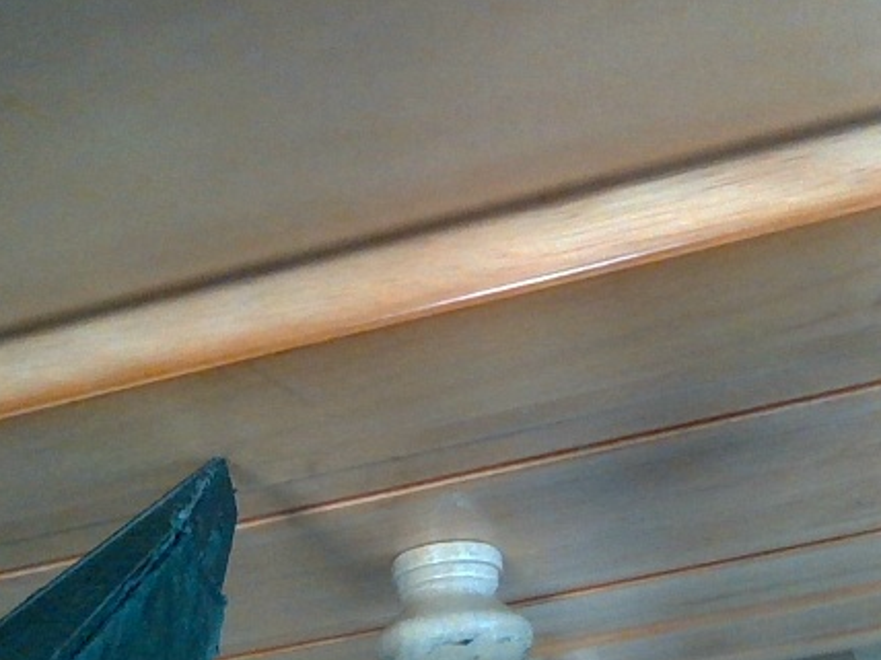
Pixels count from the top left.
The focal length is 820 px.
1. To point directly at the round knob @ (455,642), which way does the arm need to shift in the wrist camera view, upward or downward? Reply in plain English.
Aiming the end effector at the round knob @ (455,642) requires, in the camera image, a move down.
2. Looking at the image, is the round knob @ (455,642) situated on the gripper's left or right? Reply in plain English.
Measured against the claw, the round knob @ (455,642) lies left.
